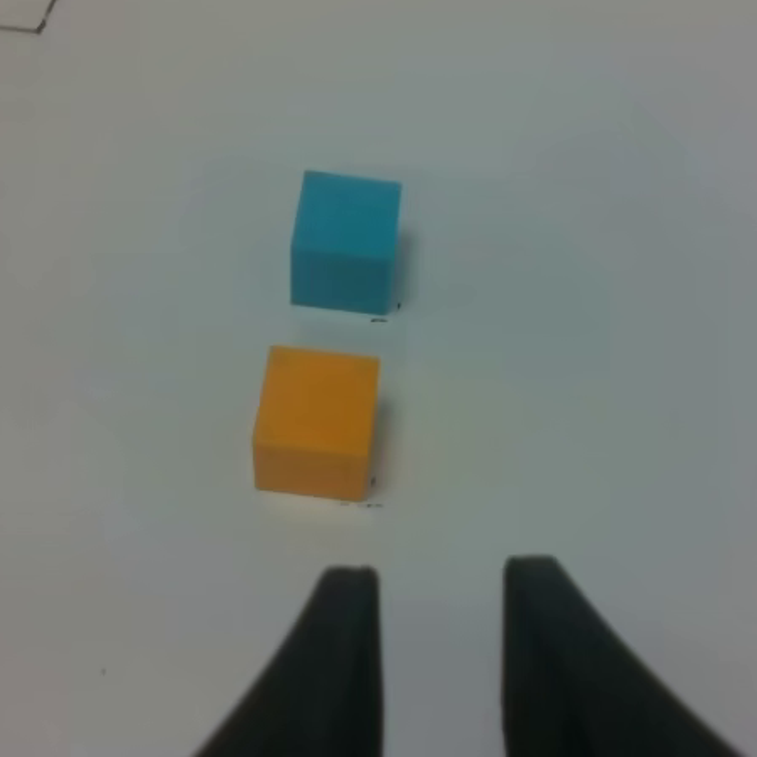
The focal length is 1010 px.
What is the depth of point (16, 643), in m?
0.101
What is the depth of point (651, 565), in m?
0.367
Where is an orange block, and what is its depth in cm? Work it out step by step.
Position in the image: (317, 402)
Opposite edges: (306, 493), (323, 353)
Size in pixels = sqrt((323 - 306)^2 + (493 - 353)^2) = 141 px
Actual size: about 5.2 cm
Distance from the camera = focal length * actual size / size in pixels = 1010 * 5.2 / 141 = 37.2 cm
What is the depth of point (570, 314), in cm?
42.9
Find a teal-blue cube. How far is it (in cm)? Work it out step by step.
Position in the image: (344, 252)
Opposite edges: (337, 309), (352, 177)
Size in pixels = sqrt((352 - 337)^2 + (309 - 177)^2) = 133 px
Actual size: about 5.4 cm
Distance from the camera = focal length * actual size / size in pixels = 1010 * 5.4 / 133 = 41.0 cm
